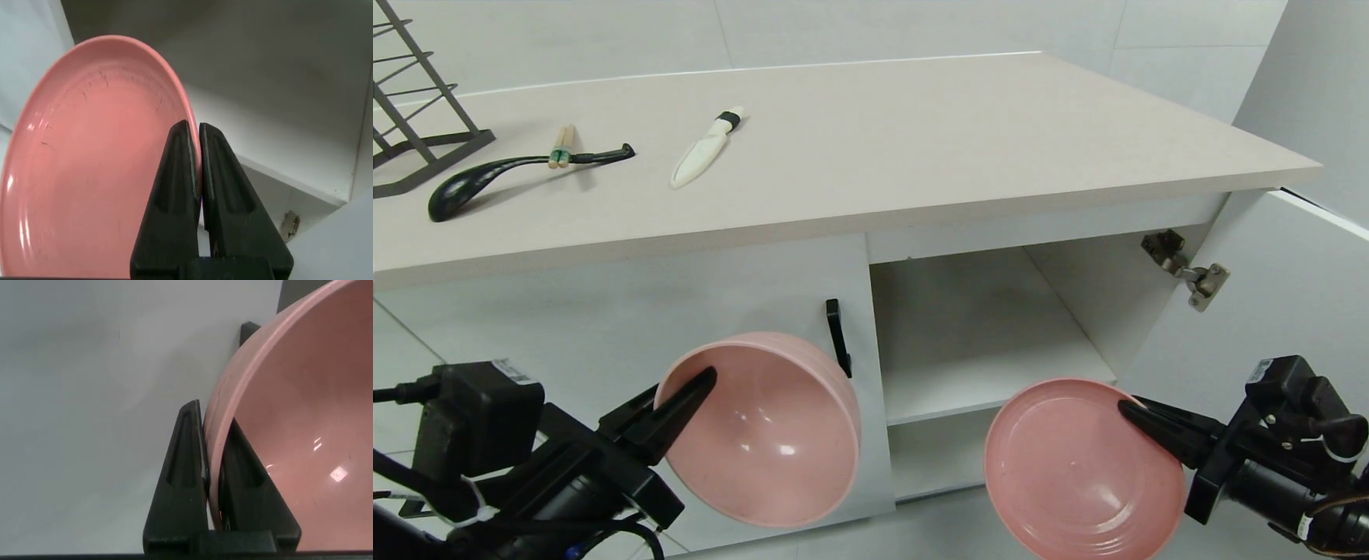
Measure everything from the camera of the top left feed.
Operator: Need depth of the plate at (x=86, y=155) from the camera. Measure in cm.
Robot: 17.7 cm
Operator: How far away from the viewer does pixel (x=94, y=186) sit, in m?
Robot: 0.169 m
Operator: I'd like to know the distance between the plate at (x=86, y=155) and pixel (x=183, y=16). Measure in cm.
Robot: 46.4 cm
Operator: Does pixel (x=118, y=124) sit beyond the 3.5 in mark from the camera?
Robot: Yes
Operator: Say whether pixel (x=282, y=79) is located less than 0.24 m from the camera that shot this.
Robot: No
